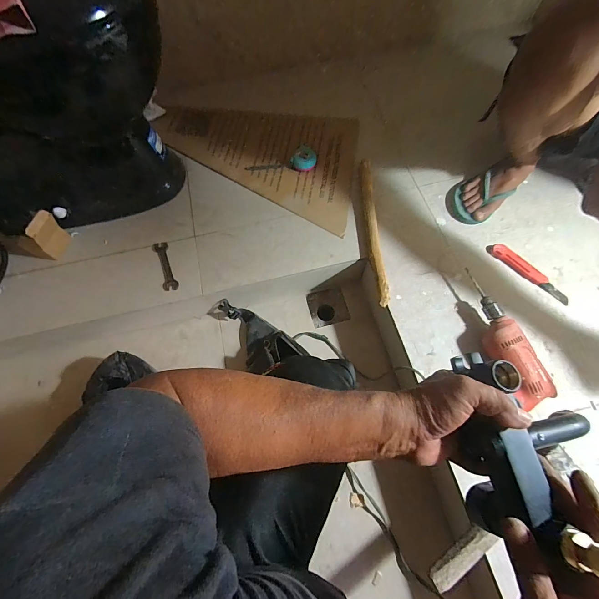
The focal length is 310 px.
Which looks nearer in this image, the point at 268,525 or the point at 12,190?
the point at 268,525

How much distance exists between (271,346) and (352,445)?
44.4cm

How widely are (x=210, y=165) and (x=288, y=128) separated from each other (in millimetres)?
261

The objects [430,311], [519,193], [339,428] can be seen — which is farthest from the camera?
[519,193]

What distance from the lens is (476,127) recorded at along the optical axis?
837 mm

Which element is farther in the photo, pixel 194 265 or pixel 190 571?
pixel 194 265

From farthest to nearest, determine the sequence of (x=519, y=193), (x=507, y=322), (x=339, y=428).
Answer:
1. (x=519, y=193)
2. (x=507, y=322)
3. (x=339, y=428)

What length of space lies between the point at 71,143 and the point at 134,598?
2.873ft

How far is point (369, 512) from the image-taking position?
2.100ft

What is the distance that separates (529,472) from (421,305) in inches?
17.11

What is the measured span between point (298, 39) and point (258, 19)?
0.428ft

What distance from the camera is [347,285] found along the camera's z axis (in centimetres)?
84.8

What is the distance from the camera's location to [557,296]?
68.0cm

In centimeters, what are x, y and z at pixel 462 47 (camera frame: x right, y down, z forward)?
(57.3, -88.5, 108.1)

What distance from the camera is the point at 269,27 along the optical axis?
3.083 feet

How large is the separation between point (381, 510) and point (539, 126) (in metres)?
0.772

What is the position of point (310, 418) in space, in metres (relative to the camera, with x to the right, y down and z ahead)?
(0.010, 0.108, 0.279)

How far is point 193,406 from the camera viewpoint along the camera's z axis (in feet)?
0.864

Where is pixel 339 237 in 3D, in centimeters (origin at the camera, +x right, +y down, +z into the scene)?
(9.9, -15.3, 76.5)

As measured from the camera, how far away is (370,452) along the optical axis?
29.0 centimetres

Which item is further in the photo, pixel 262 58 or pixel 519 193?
pixel 262 58

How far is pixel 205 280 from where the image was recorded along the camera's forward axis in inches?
28.82

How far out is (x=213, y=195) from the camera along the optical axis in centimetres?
83.2
